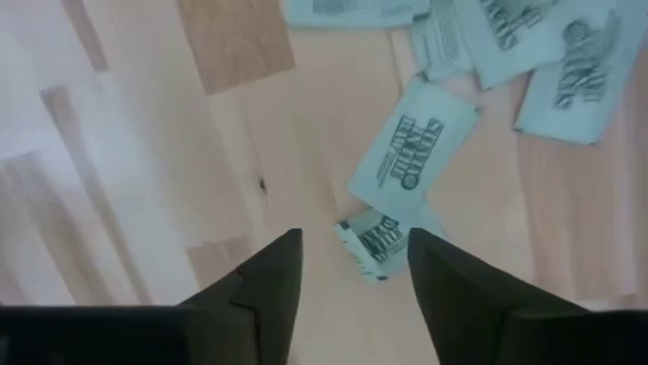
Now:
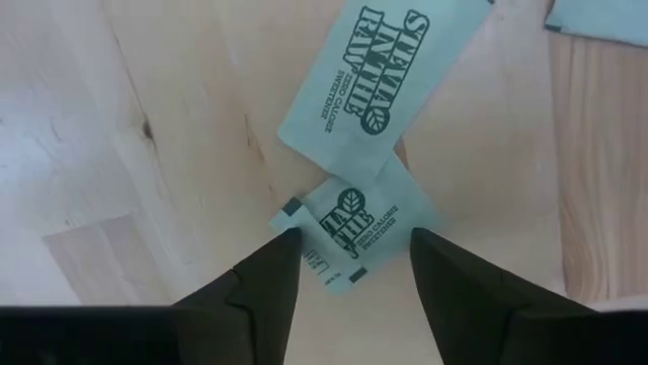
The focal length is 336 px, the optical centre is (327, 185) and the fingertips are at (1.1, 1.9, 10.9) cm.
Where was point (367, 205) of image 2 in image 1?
[399, 226]
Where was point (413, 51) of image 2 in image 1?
[433, 141]
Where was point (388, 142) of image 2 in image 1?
[418, 194]
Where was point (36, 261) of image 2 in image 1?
[179, 263]
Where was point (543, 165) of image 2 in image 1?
[515, 212]
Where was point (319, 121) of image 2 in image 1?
[374, 181]
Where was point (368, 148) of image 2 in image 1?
[405, 198]
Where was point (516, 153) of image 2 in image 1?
[498, 204]
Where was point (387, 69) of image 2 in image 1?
[417, 152]
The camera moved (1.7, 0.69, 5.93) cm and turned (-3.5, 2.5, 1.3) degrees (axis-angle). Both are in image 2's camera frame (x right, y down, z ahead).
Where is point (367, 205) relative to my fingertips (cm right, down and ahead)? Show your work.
Same point in image 1: (399, 226)
Lens distortion: small, but the shift is too small to rely on once the turn is undone
Estimated depth ≈ 10.7 cm
Right of the camera = (x − centre x) × depth / focal length = (367 − 327) × 10.7 / 336 = 1.3 cm
Down from the camera = (y − centre y) × depth / focal length = (205 − 185) × 10.7 / 336 = 0.6 cm
From the fingertips = (right, down, depth) − fingertips = (1.3, 0.6, 10.7) − (1.1, 1.9, 10.9) = (0.2, -1.3, -0.2) cm
Between the fingers? maybe
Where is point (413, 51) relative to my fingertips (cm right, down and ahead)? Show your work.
Same point in image 1: (433, 141)
Lens distortion: small
Without the rotation = (433, 141) rotated by (3.5, -2.5, -1.3) degrees = (417, 118)
Shift in y = 118 − 51 = 67 px
Pixels from centre = 118 − 185 = -67 px
Depth = (focal length × move down − pixels from centre × move ahead) / shift = (336 × 0.69 − (-67) × 5.93) / 67 = (231.84 − (-397.31)) / 67 = 629.15 / 67 = 9.4 cm
Right of the camera = (x − centre x) × depth / focal length = (413 − 327) × 9.4 / 336 = 2.4 cm
Down from the camera = (y − centre y) × depth / focal length = (51 − 185) × 9.4 / 336 = -3.7 cm
From the fingertips = (right, down, depth) − fingertips = (2.4, -3.7, 9.4) − (1.1, 1.9, 10.9) = (1.3, -5.6, -1.5) cm
Between the fingers? no
